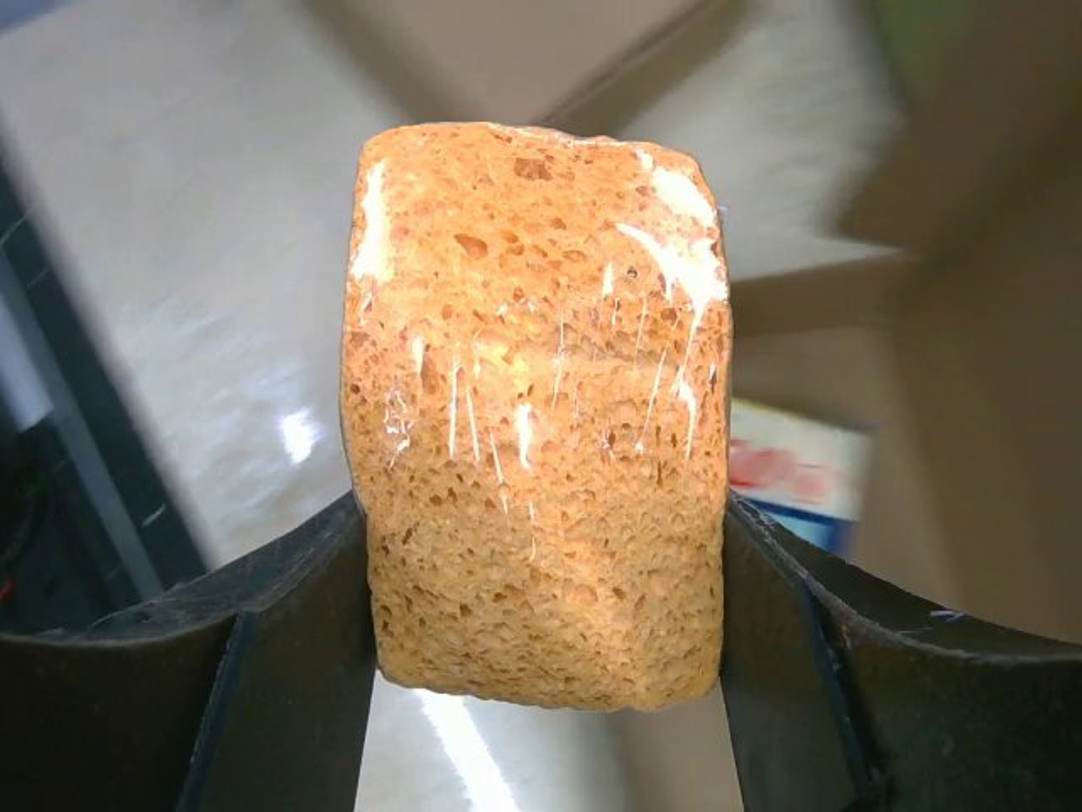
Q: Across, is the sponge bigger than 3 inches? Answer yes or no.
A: no
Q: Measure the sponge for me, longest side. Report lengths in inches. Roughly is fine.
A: 4 inches
